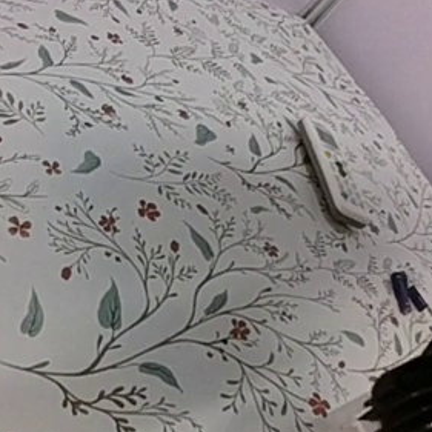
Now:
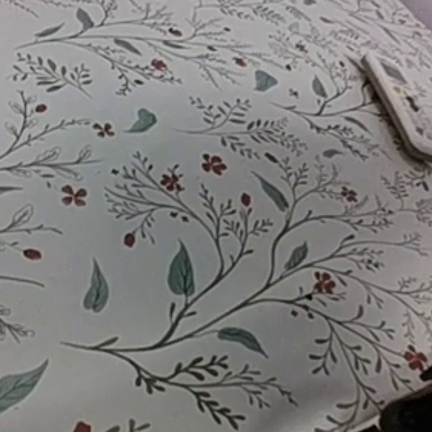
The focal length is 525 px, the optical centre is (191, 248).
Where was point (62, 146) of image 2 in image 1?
[12, 179]
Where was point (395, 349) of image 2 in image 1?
[301, 395]
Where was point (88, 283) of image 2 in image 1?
[26, 309]
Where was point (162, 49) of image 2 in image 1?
[113, 95]
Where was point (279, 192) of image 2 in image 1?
[206, 242]
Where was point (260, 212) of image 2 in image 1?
[187, 259]
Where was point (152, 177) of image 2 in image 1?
[92, 217]
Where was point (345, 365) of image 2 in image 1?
[253, 405]
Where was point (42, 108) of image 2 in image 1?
out of view
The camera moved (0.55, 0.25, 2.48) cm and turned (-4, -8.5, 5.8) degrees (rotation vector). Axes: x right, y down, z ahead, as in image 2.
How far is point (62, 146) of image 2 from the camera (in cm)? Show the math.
In image 1: (12, 179)
Lens distortion: too large to triangulate
Estimated depth ≈ 27.4 cm
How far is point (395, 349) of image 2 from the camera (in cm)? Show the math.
In image 1: (301, 395)
Lens distortion: too large to triangulate
Estimated depth ≈ 28.6 cm
